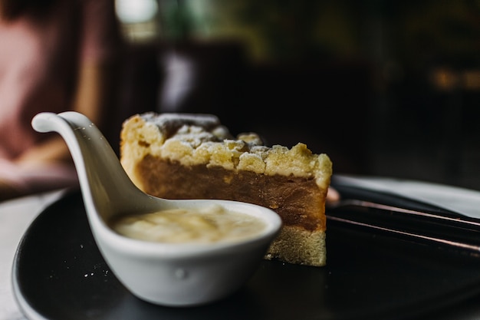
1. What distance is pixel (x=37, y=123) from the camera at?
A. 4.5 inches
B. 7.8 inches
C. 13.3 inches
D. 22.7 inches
C. 13.3 inches
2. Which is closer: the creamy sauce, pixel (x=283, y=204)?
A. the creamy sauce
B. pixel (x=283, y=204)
A. the creamy sauce
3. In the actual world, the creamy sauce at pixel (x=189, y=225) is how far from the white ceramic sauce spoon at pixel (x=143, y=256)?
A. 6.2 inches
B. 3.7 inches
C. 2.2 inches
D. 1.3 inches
D. 1.3 inches
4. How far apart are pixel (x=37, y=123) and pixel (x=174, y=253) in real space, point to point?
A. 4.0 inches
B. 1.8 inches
A. 4.0 inches
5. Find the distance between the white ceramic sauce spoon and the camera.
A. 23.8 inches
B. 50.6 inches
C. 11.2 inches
C. 11.2 inches
